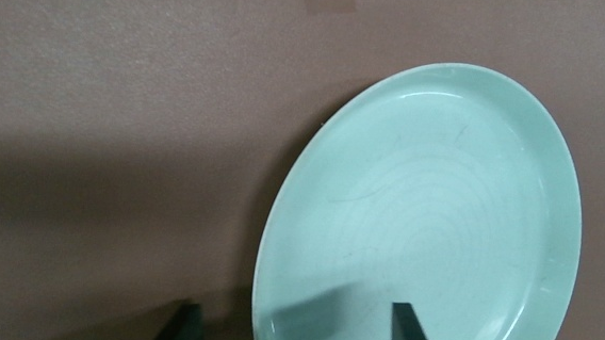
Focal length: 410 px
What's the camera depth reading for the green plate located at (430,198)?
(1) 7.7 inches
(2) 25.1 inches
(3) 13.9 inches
(1) 7.7 inches
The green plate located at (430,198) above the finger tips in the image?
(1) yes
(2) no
(1) yes
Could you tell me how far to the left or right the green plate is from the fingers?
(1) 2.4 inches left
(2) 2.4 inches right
(2) 2.4 inches right
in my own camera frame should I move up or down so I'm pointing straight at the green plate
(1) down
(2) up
(2) up
